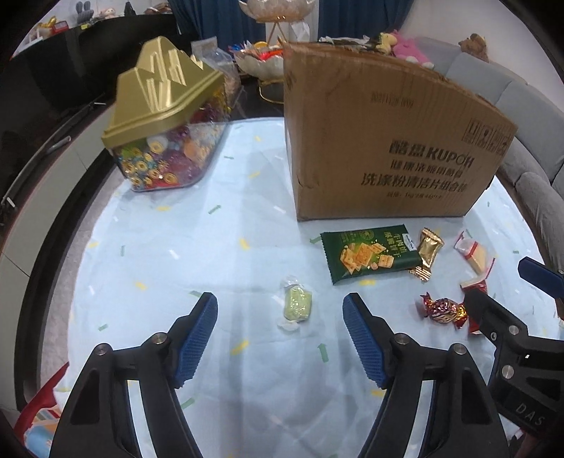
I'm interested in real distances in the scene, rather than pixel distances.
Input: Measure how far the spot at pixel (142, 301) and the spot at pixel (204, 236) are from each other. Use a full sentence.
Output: distance from the spot at pixel (142, 301) to the spot at pixel (204, 236) is roughly 0.089 metres
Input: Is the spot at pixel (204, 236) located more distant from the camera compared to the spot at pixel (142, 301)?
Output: Yes.
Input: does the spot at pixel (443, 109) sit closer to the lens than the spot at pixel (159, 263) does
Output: Yes.
